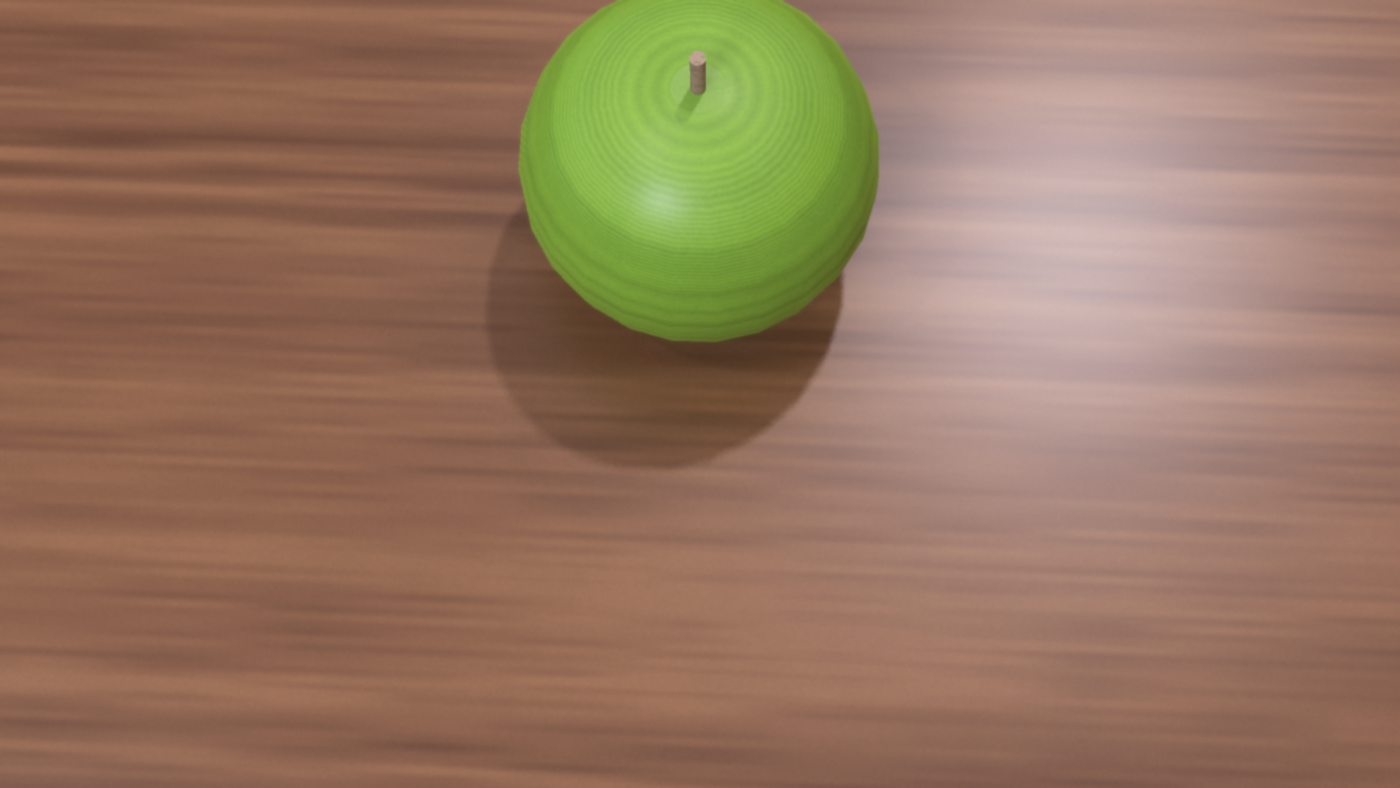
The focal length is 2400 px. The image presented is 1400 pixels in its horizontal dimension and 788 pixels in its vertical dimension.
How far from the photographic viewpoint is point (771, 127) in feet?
1.239

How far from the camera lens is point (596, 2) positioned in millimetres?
446

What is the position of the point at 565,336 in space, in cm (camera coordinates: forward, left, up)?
(42.4, 2.4, 1.0)

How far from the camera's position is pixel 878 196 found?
1.419ft

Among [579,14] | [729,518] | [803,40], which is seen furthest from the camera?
[579,14]

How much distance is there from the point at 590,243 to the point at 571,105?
22mm

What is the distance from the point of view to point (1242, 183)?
0.433m

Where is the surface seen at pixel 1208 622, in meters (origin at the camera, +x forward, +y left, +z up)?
(0.406, -0.086, -0.039)

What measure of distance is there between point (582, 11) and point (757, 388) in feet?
0.264

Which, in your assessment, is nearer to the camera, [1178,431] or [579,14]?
[1178,431]

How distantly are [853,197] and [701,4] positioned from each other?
0.040 metres

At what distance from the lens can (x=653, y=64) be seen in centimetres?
38.0

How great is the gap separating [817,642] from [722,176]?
83 millimetres

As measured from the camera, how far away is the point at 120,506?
41.4cm

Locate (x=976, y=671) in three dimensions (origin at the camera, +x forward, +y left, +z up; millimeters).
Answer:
(404, -46, -47)

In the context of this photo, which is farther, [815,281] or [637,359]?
[637,359]

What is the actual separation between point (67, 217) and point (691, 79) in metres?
0.128

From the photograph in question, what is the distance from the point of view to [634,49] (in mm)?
382

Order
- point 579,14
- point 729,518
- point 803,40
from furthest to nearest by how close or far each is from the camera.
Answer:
point 579,14, point 729,518, point 803,40

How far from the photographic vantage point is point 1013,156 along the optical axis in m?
0.435

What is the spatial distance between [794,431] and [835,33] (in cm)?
7.8

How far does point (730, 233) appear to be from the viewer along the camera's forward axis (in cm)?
37.9
